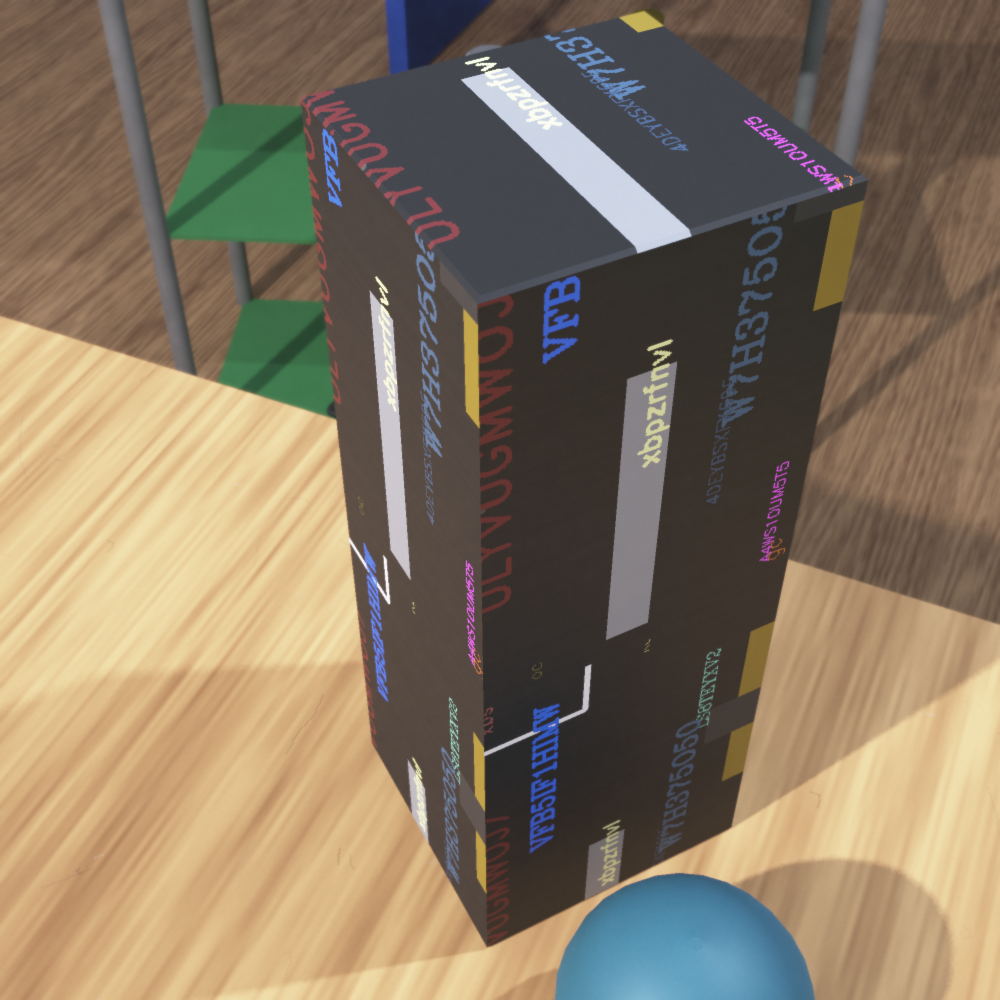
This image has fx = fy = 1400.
Let me know the depth of the box seen at x=571, y=437.
=> ~237mm.
Estimate the distance that separates the box seen at x=571, y=437 and the point at x=832, y=412.
=> ~1489mm.
Can you see whether the point at x=617, y=751 or the point at x=119, y=641 is farther from the camera?
=> The point at x=119, y=641.
am i right that the point at x=418, y=708 is further from camera than the point at x=801, y=772
=> Nope.
How far is the point at x=702, y=752 from where the picture was taken?
=> ~334mm.
How far does the point at x=832, y=412 lie from the point of view of this shot?
=> ~1672mm.
camera to the point at x=418, y=8 distance pls
=> ~2193mm.
